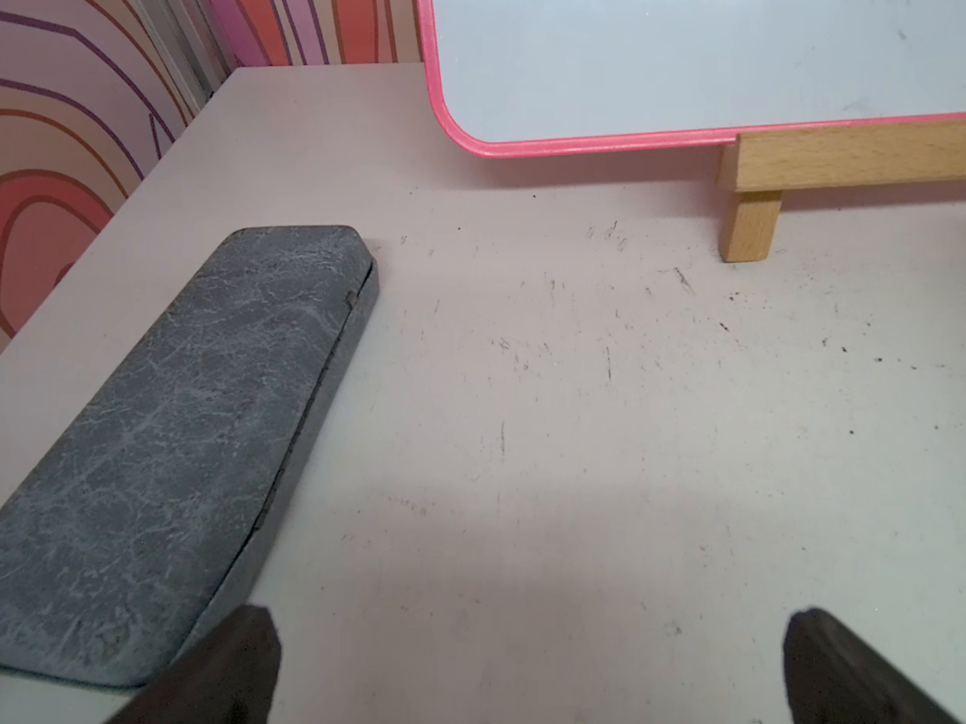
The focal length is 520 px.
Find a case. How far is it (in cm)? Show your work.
Position in the image: (150, 450)
Opposite edges: (75, 418), (260, 571)
Size in pixels = sqrt((260 - 75)^2 + (571 - 418)^2) = 240 px
True size: about 7.9 cm
Distance = focal length * true size / size in pixels = 520 * 7.9 / 240 = 17.1 cm
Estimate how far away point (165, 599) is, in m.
0.137
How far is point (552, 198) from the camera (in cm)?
27.7
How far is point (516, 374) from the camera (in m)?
0.211
